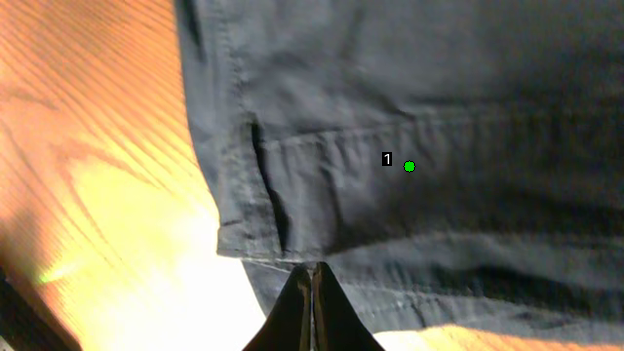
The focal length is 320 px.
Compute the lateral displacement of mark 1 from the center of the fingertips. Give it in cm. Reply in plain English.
Best guess: 4.5 centimetres right.

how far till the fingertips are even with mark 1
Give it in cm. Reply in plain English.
Something like 5.9 centimetres.

